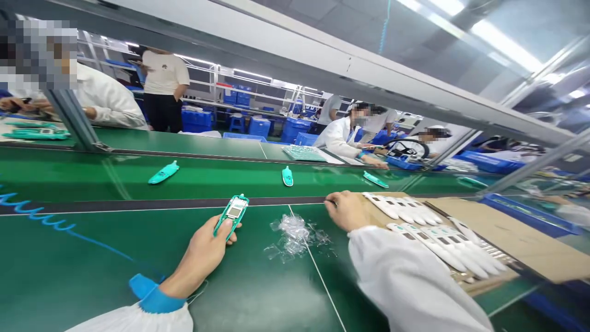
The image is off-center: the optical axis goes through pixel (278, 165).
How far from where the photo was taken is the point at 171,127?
2.162 m

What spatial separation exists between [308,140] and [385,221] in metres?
1.853

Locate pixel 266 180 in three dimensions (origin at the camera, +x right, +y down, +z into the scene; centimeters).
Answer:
(-11.7, 20.4, 144.7)

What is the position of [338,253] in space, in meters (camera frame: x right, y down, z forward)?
(0.142, 0.274, 0.335)

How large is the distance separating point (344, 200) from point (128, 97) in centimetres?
118.5

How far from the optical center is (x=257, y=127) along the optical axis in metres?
3.220

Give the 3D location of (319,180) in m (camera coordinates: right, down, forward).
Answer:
(0.422, 0.201, 1.457)

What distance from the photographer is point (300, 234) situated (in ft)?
1.166

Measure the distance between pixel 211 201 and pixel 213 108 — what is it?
11.939ft

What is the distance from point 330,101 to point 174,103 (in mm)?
2400

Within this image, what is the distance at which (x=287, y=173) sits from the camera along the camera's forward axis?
62.4 centimetres

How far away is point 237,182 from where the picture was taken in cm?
148.1

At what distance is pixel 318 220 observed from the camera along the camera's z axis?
0.424m

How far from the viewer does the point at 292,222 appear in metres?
0.387

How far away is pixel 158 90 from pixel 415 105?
2346 mm

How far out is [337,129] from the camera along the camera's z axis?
108.5 cm

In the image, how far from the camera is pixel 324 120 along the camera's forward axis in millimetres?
2650
